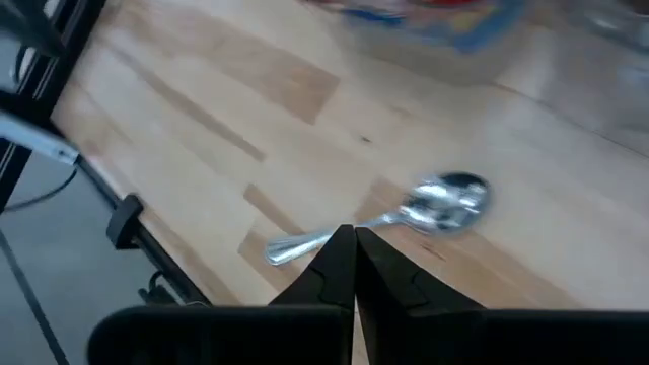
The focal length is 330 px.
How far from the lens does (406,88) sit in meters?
0.251

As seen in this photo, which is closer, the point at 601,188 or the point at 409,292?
the point at 409,292

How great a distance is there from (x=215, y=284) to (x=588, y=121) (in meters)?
0.310

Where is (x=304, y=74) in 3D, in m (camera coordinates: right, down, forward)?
(-0.018, -0.098, 0.294)

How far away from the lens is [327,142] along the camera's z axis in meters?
0.274

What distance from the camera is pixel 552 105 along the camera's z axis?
20.7 centimetres

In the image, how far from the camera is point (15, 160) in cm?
47.8

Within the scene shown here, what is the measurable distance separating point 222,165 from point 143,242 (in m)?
0.133

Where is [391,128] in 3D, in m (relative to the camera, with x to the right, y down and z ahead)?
(0.051, -0.043, 0.252)

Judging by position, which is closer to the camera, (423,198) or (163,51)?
(423,198)

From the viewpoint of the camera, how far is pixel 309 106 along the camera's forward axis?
287 mm

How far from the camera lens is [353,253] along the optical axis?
0.267ft

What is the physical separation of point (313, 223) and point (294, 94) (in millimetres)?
117

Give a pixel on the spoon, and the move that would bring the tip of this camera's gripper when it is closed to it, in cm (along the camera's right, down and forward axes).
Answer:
[400, 217], offset (4.3, 0.5, 12.6)

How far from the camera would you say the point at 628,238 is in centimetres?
18.2

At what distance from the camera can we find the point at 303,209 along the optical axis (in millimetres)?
275

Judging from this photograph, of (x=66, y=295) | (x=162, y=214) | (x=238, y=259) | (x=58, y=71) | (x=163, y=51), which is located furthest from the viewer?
(x=66, y=295)

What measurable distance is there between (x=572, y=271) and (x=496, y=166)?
7.5 centimetres
